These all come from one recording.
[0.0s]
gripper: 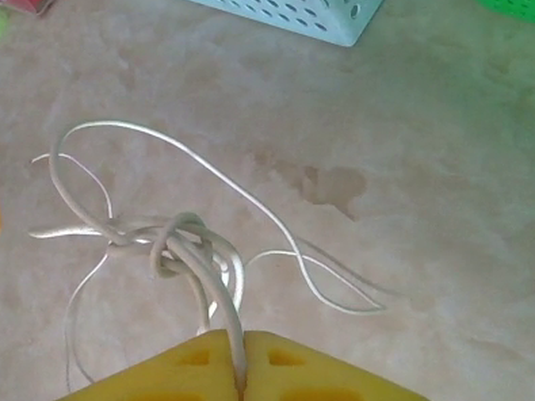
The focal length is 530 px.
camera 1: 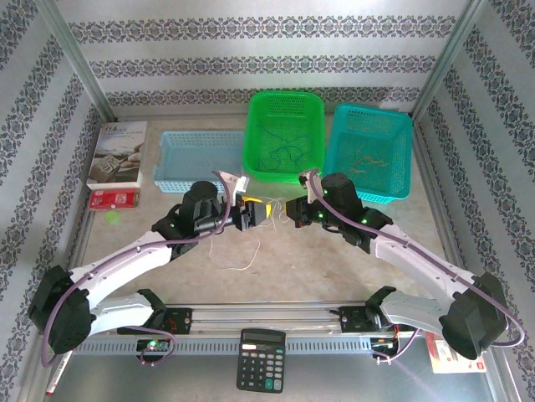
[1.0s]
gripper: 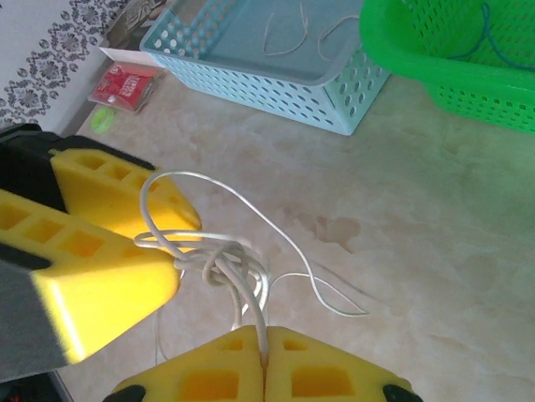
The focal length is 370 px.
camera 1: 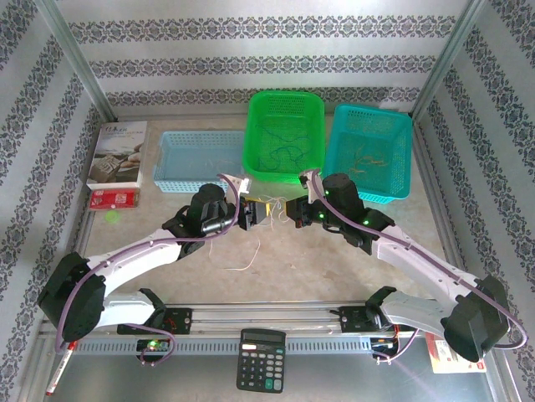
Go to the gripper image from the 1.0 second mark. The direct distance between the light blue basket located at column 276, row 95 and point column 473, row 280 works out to 8.6in.
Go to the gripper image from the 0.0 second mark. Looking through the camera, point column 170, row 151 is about 14.5in away.
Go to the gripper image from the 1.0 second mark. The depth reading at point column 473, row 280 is 9.6in.
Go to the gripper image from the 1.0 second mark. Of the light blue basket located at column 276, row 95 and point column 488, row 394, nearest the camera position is point column 488, row 394.
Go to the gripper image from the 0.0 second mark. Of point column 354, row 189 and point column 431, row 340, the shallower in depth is point column 431, row 340.
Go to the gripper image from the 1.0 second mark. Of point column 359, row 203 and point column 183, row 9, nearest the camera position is point column 359, row 203.
